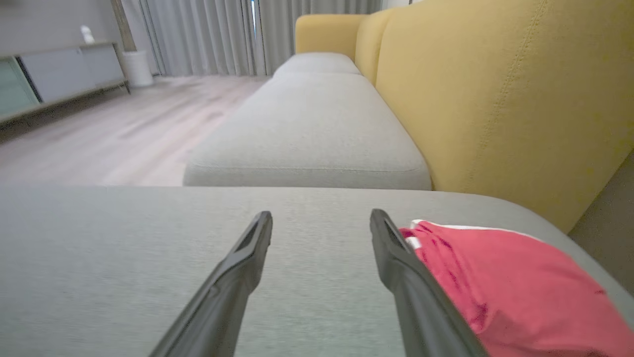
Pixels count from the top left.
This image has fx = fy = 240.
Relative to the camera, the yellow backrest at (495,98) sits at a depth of 39.1 cm.
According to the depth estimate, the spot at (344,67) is 156.6 cm from the camera.
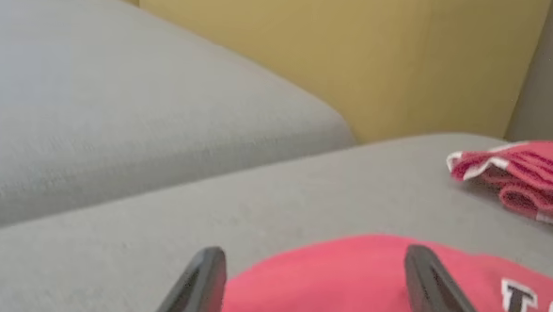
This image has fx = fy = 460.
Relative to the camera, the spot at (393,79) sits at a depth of 66.9 cm.
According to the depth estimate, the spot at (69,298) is 23.4 cm from the camera.
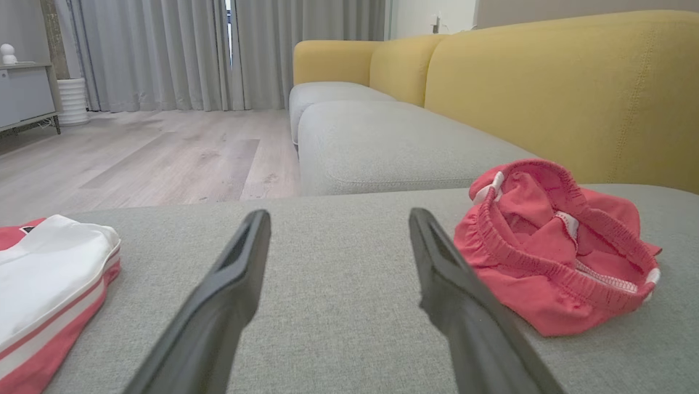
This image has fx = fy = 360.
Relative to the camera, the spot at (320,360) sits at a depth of 23.4 cm.
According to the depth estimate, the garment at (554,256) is 28.8 cm from the camera.
